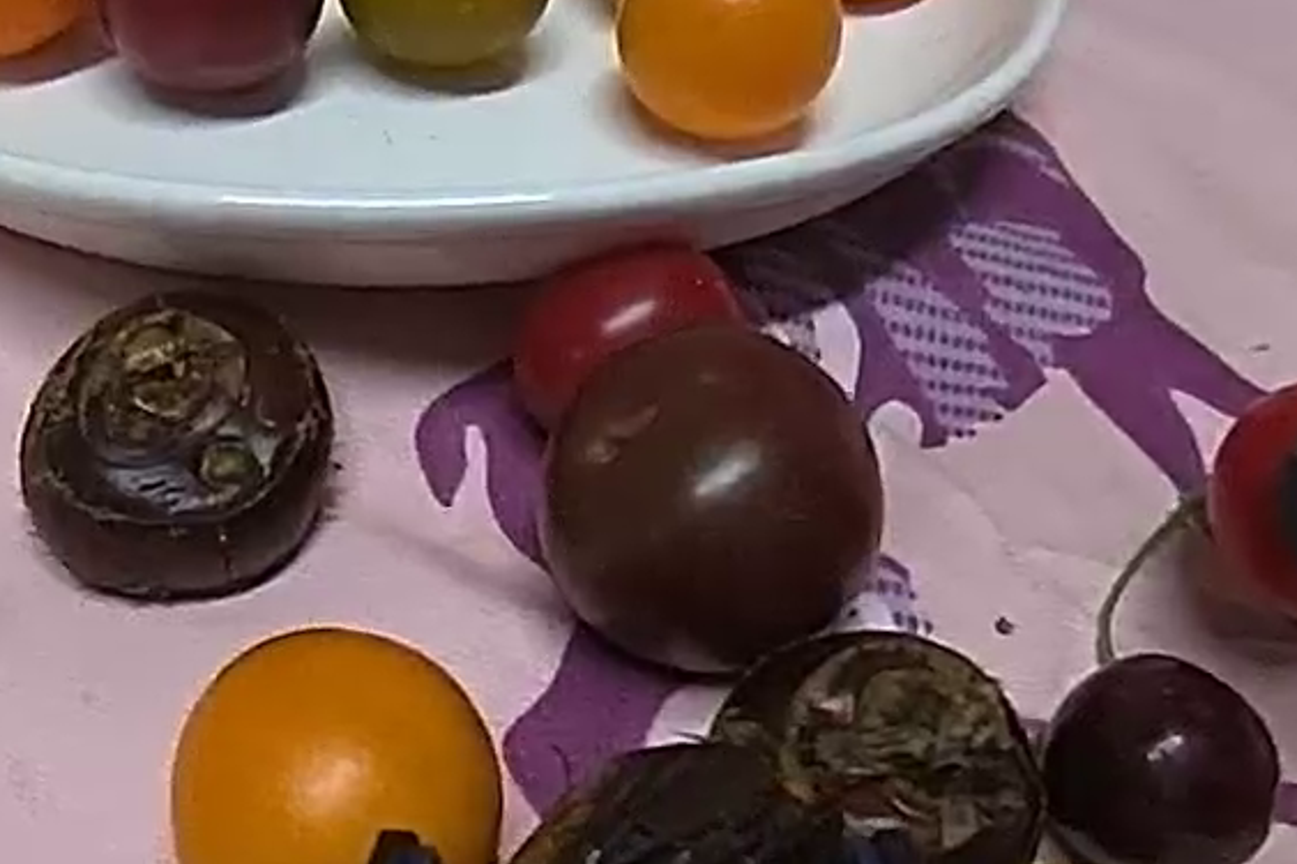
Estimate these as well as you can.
(1) Is the large dark maroon tomato at pixel x=708, y=498 narrow enough for gripper fingers that max out at 0.7 in? Answer in JSON.
Solution: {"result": false}
(2) Which side of the image would the large dark maroon tomato at pixel x=708, y=498 move toward on its way to the small dark purple round fruit at pixel x=1164, y=775, the left or the right? Answer in JSON.
Solution: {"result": "right"}
(3) The large dark maroon tomato at pixel x=708, y=498: which way does the smooth orange citrus have to move to get there, right or left? Answer in JSON.
Solution: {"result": "right"}
(4) Using the large dark maroon tomato at pixel x=708, y=498 as the origin, is the small dark purple round fruit at pixel x=1164, y=775 up or down along the image's vertical axis? Answer in JSON.
Solution: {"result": "down"}
(5) In the image, to move the large dark maroon tomato at pixel x=708, y=498 to the smooth orange citrus, is the direction down or up? Answer in JSON.
Solution: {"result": "down"}
